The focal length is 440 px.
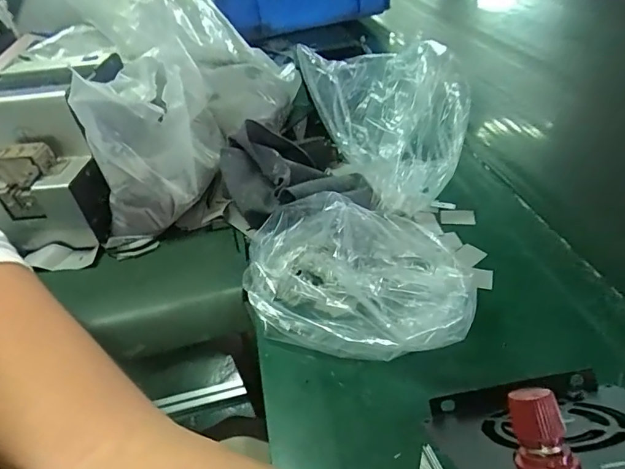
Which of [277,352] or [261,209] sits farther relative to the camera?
[261,209]

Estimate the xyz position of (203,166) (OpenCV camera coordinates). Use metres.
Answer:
(-0.122, -0.076, 0.489)

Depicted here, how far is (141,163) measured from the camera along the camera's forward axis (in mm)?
416

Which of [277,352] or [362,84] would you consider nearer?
[277,352]

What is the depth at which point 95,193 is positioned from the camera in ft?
1.489

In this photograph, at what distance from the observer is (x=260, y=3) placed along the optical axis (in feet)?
3.392

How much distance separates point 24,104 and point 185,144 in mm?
157

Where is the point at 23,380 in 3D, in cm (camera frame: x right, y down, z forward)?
(-15.0, 7.6, 22.6)

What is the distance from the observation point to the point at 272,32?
1.079 m

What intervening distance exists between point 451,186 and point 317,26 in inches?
29.96

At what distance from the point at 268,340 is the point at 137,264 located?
173mm

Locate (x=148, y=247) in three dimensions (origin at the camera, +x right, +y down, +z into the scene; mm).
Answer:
(-167, 13, 445)

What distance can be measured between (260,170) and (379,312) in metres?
0.220

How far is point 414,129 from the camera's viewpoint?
1.354ft

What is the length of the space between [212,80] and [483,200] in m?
0.361

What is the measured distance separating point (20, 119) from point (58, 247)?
132 mm

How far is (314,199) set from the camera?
15.22 inches

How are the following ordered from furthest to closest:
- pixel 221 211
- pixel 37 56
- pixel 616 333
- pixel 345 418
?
pixel 37 56 > pixel 221 211 > pixel 616 333 > pixel 345 418

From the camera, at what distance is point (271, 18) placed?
105.9 centimetres

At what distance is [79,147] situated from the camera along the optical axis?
445 millimetres

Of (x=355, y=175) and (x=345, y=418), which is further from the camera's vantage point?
(x=355, y=175)

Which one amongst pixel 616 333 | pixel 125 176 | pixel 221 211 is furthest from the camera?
pixel 221 211

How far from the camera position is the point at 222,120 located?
0.550 meters
